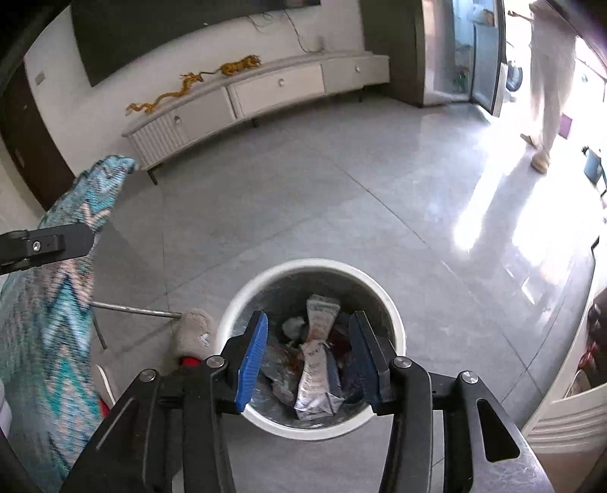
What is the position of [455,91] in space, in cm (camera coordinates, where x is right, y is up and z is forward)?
(119.5, 135.1, 124.8)

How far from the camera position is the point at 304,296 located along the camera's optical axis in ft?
1.265

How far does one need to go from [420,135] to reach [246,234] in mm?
1055

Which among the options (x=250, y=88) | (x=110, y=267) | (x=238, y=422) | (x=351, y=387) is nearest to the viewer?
(x=351, y=387)

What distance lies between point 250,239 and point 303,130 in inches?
32.83

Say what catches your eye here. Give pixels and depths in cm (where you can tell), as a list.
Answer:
- white round bin [395, 322]: 27.4 cm
- small crumpled white wad [293, 327]: 41.5 cm
- teal zigzag fabric [64, 303]
- beige slipper [194, 334]: 50.8 cm
- pale printed wrapper [317, 374]: 30.8 cm

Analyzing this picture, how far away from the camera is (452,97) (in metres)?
1.280

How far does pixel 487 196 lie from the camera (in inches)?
28.84

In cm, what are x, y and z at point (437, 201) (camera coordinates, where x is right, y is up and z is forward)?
(47.5, 20.8, 74.6)

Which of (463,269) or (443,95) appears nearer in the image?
(463,269)

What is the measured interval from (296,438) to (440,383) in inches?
8.68

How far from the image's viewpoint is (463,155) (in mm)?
917

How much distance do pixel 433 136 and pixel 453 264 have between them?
0.878 metres

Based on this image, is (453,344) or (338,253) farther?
(338,253)

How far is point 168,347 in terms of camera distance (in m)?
0.568

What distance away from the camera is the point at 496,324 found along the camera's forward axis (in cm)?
46.2

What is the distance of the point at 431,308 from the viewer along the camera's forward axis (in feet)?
1.743

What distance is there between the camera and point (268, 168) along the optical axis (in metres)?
1.014
